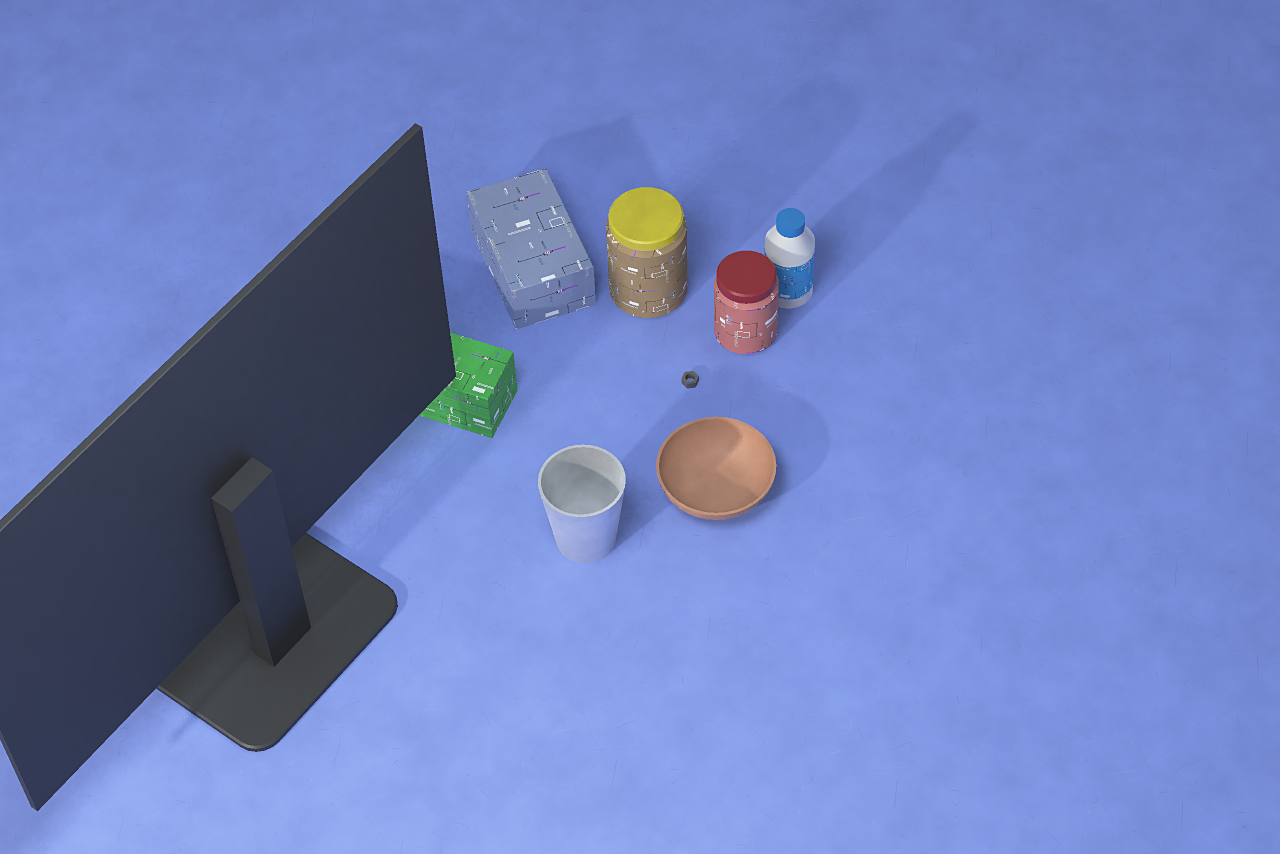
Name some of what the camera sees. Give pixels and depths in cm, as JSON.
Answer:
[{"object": "bottle", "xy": [792, 257], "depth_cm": 270.8}, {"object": "jar", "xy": [746, 302], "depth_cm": 266.7}]

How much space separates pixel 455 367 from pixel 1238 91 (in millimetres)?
968

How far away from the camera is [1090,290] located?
277.9cm

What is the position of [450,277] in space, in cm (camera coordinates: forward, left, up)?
(281.1, 20.5, 16.2)

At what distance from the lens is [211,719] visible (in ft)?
8.159

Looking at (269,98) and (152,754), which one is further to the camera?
(269,98)

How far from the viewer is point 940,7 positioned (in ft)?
9.944

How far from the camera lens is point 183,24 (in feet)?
9.990

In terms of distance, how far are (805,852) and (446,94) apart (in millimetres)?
1031

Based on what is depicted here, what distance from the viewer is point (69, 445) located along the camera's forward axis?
2.693 metres

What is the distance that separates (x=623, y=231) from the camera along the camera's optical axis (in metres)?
2.679

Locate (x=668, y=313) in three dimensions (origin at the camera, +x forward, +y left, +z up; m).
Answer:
(2.775, -0.030, 0.121)

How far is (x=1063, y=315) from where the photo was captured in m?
2.761

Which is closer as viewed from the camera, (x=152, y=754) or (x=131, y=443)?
(x=131, y=443)

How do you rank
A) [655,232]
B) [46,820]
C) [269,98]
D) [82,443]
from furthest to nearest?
[269,98] → [655,232] → [46,820] → [82,443]

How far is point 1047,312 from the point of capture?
9.066ft

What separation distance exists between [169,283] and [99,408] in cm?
17.6

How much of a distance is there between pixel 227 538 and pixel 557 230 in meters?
0.587
